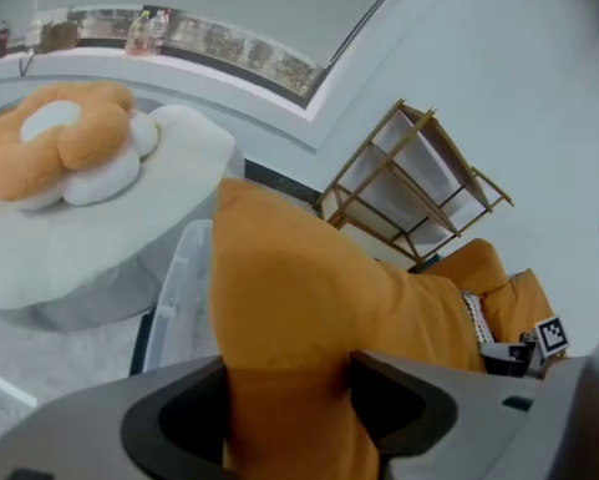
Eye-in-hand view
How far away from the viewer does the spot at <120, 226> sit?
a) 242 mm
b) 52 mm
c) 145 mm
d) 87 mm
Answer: a
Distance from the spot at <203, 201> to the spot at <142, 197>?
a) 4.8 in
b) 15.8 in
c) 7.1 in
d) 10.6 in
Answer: a
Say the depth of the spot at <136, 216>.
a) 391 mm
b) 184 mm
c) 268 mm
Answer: c
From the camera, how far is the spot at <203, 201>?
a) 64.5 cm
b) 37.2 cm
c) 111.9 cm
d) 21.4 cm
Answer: b
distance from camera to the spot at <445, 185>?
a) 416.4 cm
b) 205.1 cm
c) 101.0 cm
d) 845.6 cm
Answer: c
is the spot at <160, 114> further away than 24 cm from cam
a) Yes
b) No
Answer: a
